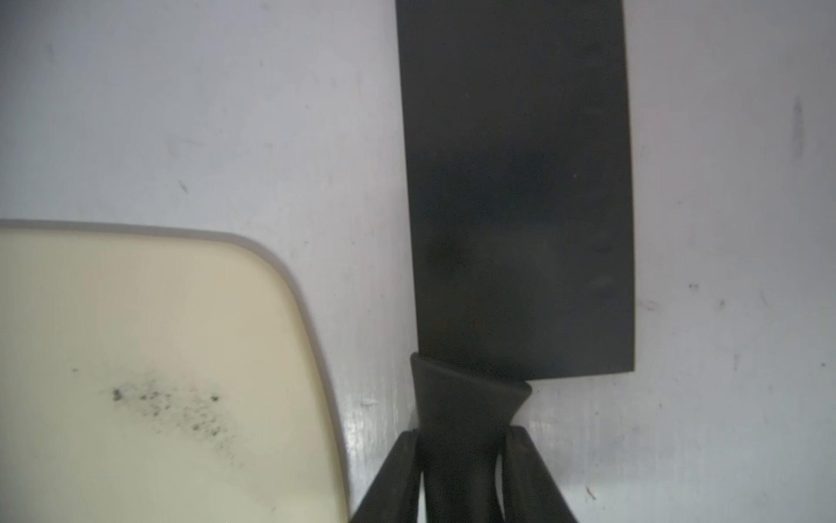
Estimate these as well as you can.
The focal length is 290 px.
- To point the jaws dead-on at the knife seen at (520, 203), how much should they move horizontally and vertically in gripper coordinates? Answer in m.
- right by 0.023 m / up by 0.065 m
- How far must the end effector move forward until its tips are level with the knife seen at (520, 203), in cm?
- roughly 2.2 cm
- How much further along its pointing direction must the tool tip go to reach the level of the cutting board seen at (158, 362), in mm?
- roughly 7 mm
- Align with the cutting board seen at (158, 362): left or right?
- left
